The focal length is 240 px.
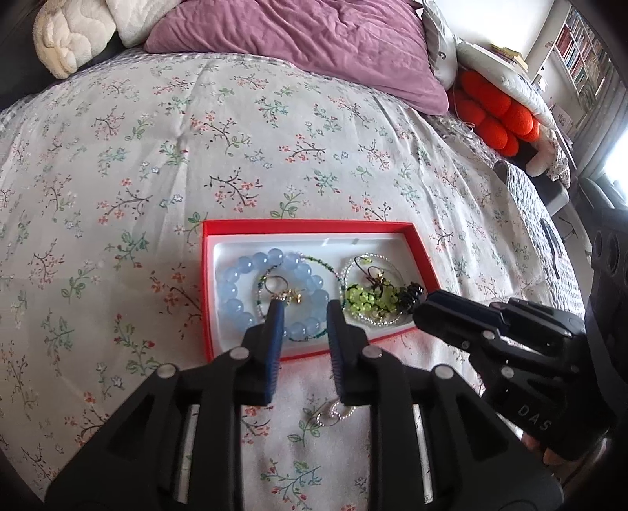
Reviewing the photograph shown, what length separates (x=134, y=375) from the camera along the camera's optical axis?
12.2 centimetres

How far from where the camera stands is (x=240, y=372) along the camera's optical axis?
0.069m

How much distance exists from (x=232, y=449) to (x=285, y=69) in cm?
48.3

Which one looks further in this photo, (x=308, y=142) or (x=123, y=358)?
(x=308, y=142)

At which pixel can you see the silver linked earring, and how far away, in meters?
(333,413), 0.152 meters

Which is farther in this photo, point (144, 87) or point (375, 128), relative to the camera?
point (375, 128)

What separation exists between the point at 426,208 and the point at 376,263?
17.7 cm

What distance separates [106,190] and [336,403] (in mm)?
286

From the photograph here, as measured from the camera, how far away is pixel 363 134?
328 mm

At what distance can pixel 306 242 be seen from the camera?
18.0 centimetres

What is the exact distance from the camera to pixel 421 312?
12.7cm

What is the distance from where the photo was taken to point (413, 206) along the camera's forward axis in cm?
30.1

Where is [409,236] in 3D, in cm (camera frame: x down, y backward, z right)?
(-1.0, -20.8, 9.8)

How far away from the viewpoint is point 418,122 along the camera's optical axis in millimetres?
402

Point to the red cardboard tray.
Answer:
[314,227]

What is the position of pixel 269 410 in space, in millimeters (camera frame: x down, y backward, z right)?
(116, -143, -25)

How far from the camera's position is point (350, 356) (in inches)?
3.12

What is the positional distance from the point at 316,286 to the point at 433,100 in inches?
26.60

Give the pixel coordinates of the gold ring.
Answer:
(288, 296)

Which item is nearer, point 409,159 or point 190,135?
point 190,135
